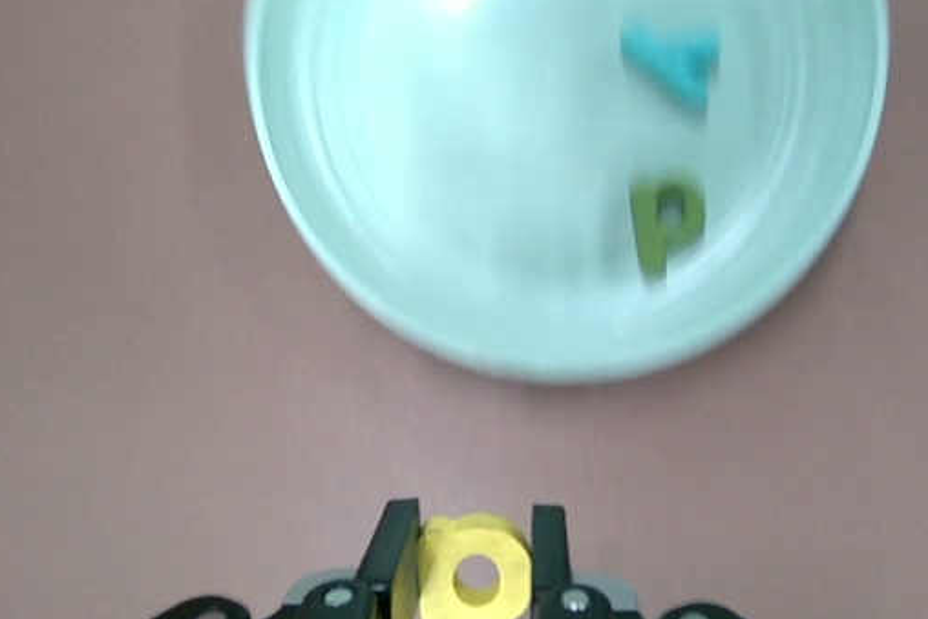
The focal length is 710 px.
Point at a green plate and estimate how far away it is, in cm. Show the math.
Position in the image: (503, 41)
Opposite edges: (254, 115), (879, 115)
Size in pixels = 879 - 254 = 625 px
True size: about 19.4 cm
Distance = focal length * true size / size in pixels = 710 * 19.4 / 625 = 22.0 cm
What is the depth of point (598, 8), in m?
0.238
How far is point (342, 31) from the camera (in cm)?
23.5
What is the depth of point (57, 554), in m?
0.263
